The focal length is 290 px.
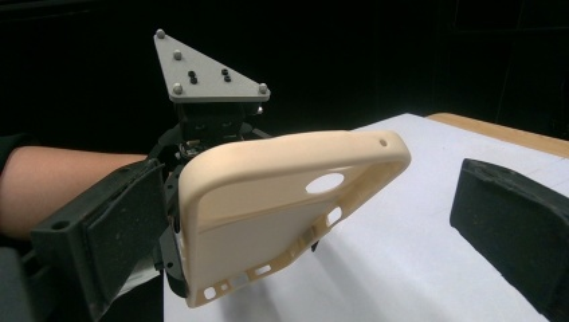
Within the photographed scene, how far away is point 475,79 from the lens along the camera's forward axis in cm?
130.9

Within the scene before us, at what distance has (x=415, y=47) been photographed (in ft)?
4.548

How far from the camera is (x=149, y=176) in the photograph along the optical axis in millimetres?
82

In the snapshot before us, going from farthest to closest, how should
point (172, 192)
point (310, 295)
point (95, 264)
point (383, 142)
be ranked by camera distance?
point (310, 295), point (172, 192), point (383, 142), point (95, 264)

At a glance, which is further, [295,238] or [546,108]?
[546,108]

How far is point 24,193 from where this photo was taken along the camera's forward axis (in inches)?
10.80

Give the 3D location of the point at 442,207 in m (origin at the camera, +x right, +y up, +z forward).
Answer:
(0.176, -0.050, 0.322)

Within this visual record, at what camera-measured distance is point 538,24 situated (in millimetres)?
1147

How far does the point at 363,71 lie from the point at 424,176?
1102 millimetres

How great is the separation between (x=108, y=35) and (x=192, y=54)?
34.96 inches

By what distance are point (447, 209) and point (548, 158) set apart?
183 millimetres

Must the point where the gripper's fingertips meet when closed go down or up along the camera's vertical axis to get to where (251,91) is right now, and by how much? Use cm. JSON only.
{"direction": "up", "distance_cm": 5.2}

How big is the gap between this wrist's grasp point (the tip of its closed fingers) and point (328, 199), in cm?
3.6

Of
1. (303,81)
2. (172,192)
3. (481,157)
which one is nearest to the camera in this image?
(172,192)

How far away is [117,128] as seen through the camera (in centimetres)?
97.7

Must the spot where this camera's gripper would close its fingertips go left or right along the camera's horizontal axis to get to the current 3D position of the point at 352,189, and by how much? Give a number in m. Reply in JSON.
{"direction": "right", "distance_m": 0.023}

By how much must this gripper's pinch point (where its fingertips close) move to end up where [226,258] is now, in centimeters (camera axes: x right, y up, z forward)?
(-4.0, -4.3, 4.3)

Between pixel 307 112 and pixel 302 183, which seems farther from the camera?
pixel 307 112

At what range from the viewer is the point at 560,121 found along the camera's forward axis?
1361 millimetres

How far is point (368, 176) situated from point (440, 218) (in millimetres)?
233

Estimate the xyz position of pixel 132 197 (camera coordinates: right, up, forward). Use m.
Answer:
(-0.039, -0.009, 0.075)

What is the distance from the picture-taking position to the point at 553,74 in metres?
1.223

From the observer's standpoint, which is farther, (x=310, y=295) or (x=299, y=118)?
(x=299, y=118)

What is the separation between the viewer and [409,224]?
0.999 ft

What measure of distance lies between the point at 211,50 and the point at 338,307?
3.262 ft

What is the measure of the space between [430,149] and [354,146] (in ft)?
1.358

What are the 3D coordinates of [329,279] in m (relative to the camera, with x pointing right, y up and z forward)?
(0.041, -0.104, 0.257)
